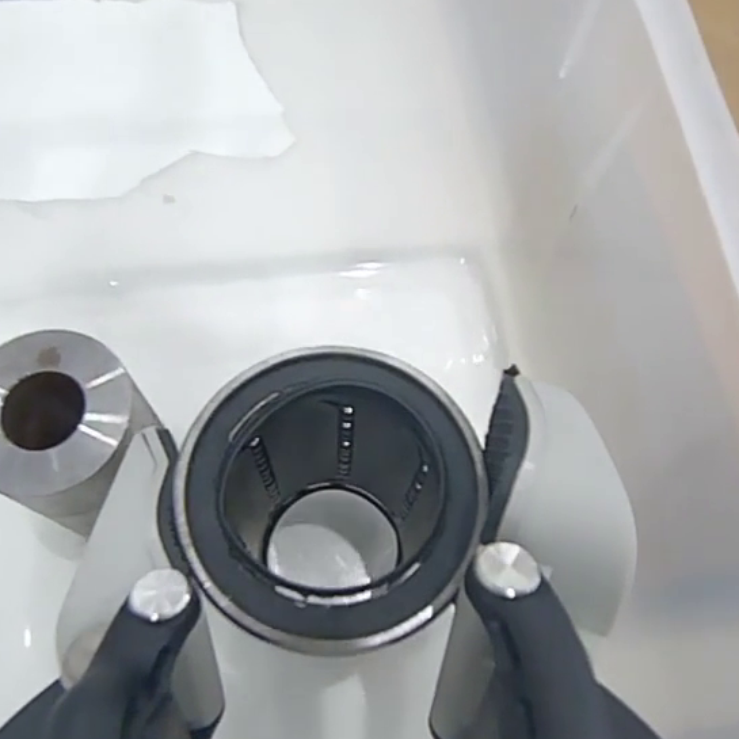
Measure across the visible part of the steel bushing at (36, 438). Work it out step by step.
Real size ≈ 3.7 cm
Edge pixels: (2, 495), (95, 340)
Size in the image = sqrt((95 - 2)^2 + (495 - 340)^2) = 181 px
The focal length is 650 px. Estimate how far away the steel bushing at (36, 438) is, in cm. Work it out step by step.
Depth = focal length * real size / size in the image = 650 * 3.7 / 181 = 13.3 cm
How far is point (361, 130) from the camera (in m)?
0.160
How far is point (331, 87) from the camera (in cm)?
14.7
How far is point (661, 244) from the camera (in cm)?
11.4
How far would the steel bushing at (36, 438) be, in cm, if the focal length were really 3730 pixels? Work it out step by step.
Depth = focal length * real size / size in the image = 3730 * 3.7 / 181 = 76.2 cm
